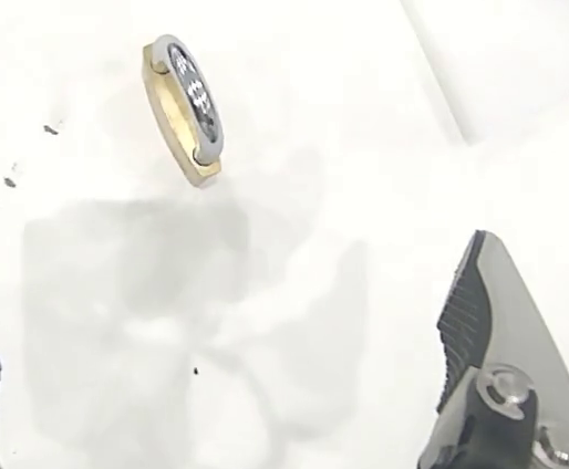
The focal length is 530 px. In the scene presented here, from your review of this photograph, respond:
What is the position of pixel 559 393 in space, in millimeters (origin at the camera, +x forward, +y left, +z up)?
(96, -47, -27)

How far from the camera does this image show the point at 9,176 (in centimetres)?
18.0

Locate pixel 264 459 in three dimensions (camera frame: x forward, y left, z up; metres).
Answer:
(0.212, 0.008, -0.089)

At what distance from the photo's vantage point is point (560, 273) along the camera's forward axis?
0.239 m

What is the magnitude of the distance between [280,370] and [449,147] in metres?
0.112

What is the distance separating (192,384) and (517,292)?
0.429 feet

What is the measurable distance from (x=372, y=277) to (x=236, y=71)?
9.7 centimetres

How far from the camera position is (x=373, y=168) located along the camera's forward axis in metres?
0.215

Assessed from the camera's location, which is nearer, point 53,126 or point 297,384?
point 53,126

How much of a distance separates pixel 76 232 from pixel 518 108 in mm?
185

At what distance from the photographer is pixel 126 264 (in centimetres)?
19.3

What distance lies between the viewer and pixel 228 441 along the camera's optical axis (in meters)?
0.208

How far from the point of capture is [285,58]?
0.666 feet

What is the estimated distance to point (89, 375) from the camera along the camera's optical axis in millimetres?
192

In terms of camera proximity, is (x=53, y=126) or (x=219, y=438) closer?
(x=53, y=126)

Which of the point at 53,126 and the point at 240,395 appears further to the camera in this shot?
the point at 240,395

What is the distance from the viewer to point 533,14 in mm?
227

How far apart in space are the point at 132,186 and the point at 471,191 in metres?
0.137

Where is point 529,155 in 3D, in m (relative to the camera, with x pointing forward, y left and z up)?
(0.232, -0.102, 0.033)

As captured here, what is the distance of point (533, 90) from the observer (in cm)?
22.9

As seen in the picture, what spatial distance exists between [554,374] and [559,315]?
159mm
